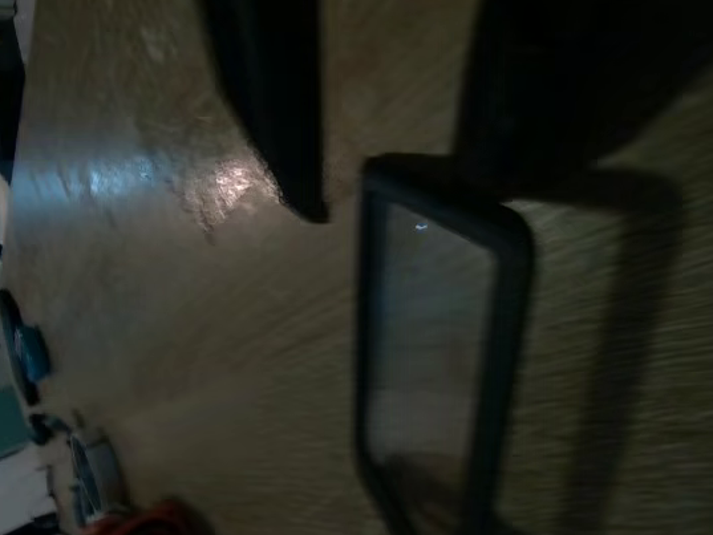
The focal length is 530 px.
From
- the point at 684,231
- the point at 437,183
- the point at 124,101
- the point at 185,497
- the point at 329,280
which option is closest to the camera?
the point at 684,231

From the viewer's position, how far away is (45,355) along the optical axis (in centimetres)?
69.7

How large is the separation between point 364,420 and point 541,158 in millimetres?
100

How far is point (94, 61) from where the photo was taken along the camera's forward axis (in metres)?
0.252

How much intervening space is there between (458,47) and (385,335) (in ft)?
0.243

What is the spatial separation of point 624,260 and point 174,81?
0.557ft

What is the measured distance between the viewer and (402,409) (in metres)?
0.145

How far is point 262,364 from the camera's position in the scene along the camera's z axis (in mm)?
206

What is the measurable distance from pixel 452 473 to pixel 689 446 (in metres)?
0.061

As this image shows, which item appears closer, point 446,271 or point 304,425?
point 446,271

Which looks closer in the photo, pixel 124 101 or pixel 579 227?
pixel 579 227

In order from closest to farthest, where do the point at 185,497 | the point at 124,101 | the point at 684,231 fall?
the point at 684,231
the point at 124,101
the point at 185,497

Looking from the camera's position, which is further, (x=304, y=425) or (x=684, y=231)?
(x=304, y=425)

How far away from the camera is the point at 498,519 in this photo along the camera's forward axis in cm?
12.8

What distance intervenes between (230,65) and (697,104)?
65 mm

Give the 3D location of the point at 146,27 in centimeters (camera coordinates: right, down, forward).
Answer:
(-8.0, -9.2, 19.9)

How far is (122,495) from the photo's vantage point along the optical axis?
0.513 metres

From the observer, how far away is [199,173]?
200 mm

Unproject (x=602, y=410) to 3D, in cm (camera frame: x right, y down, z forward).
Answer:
(4.6, 2.7, 9.9)

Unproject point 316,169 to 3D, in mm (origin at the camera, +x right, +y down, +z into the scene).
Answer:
(-7, -16, 88)

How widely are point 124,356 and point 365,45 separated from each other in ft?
1.067

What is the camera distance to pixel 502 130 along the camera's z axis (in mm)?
76

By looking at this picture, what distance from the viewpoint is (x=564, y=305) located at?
0.322 feet
